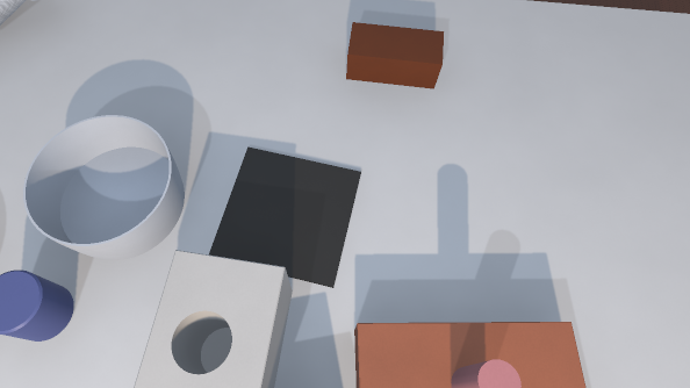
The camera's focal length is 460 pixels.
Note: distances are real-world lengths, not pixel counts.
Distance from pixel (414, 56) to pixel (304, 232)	129 mm
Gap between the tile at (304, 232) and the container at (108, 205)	24 mm
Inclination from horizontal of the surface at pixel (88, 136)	86 degrees
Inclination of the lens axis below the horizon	66 degrees
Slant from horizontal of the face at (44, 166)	87 degrees
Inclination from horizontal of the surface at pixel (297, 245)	0 degrees
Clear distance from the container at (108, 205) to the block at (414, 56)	123 mm
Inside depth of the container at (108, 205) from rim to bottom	30 mm
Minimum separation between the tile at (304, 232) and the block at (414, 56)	67 mm
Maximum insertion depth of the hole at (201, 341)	50 mm
